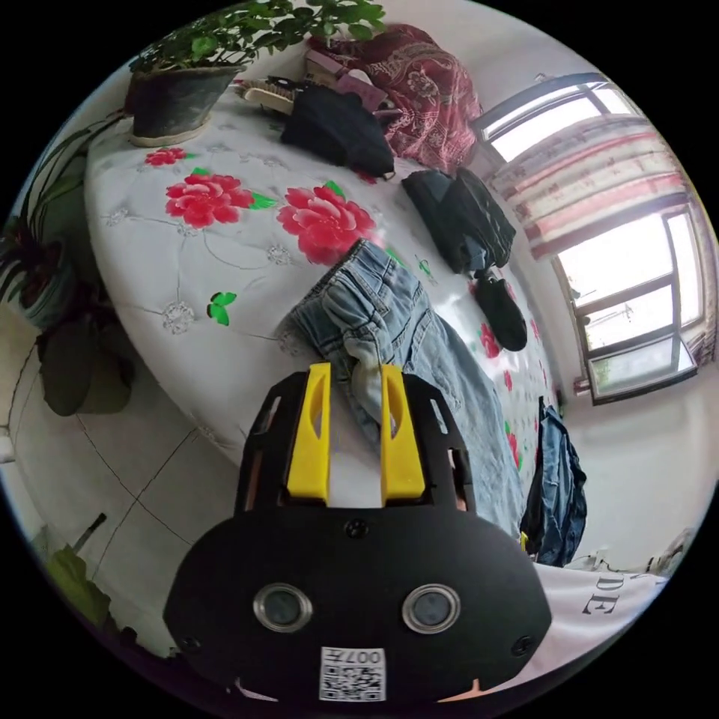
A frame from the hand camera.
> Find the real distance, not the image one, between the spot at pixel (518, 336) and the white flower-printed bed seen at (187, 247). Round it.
0.79 m
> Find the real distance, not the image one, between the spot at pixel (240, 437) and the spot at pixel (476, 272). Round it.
0.74 m
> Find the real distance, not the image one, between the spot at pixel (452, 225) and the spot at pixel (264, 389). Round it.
0.55 m
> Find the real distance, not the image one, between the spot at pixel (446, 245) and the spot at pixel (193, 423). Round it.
0.60 m
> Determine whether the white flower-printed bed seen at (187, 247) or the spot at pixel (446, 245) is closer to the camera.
the white flower-printed bed seen at (187, 247)
